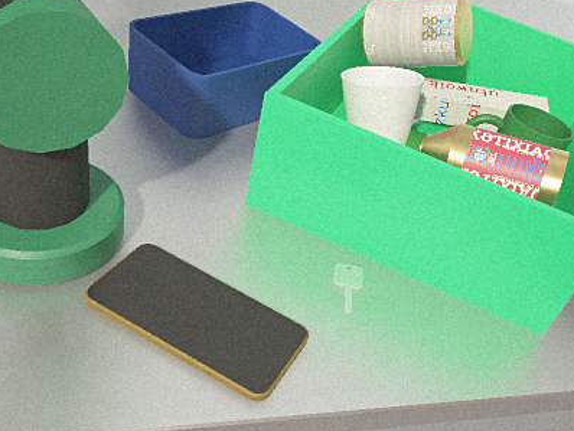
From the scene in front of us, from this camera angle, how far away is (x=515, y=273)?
51.0 centimetres

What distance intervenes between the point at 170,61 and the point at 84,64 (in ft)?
0.800

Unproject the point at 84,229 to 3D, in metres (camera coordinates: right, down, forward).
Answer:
(-0.152, 0.011, 0.483)

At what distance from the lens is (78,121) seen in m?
0.414

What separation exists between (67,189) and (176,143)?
0.197m

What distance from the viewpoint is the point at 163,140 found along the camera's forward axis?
64.7 centimetres

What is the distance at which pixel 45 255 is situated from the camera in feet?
1.510

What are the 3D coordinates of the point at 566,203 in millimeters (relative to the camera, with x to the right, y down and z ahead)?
(294, -13, 631)

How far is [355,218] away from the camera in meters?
0.550

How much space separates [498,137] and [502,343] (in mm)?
179

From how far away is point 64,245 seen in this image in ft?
1.533

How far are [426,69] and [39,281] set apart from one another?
0.593m

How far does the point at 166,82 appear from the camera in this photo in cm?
64.6

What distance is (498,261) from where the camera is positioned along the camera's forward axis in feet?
1.677

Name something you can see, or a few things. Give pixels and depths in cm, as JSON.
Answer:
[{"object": "phone", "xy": [199, 320], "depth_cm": 47.0}, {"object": "can", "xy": [417, 30], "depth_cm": 65.3}, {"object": "bottle", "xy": [498, 159], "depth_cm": 51.6}]
